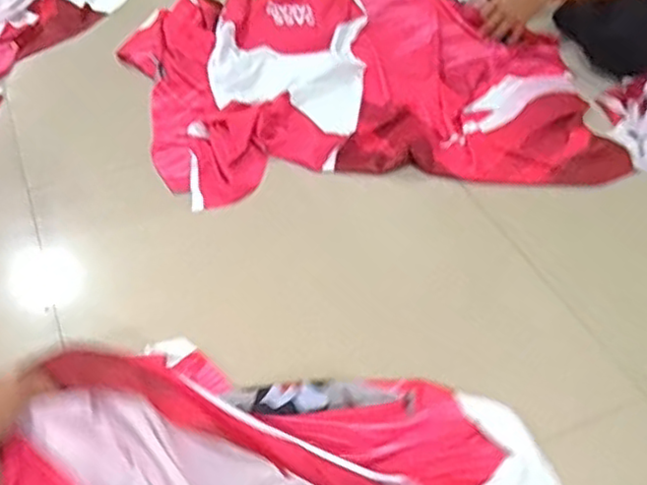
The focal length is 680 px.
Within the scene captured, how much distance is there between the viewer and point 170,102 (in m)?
1.105

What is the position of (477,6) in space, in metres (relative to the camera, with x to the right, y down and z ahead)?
(0.302, -0.465, 1.335)

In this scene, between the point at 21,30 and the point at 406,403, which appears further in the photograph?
the point at 21,30

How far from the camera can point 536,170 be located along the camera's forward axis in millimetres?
1048

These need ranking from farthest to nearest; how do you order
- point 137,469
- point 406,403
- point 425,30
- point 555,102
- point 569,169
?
point 425,30 → point 555,102 → point 569,169 → point 406,403 → point 137,469

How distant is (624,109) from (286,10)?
2.174ft

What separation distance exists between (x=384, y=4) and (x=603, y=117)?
0.514 m

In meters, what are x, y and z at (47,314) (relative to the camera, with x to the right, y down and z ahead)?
(-0.341, 0.089, 0.833)

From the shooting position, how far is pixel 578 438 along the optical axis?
29.31 inches

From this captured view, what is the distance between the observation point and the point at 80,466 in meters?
0.515

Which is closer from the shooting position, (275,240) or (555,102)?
(275,240)

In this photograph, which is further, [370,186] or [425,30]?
[425,30]

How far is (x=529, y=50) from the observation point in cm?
129.3

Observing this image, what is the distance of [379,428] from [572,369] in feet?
0.893

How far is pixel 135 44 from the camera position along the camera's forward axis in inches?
47.98

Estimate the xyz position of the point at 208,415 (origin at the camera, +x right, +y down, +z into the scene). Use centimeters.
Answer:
(-10.6, 16.0, 62.3)

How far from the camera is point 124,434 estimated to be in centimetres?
54.3

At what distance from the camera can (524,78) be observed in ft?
4.040

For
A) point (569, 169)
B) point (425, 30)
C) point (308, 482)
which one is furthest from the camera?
point (425, 30)

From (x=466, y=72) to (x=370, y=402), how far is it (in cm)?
72.3

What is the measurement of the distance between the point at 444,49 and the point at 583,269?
54.2cm

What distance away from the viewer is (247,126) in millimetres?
1060

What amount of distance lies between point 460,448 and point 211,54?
0.804m
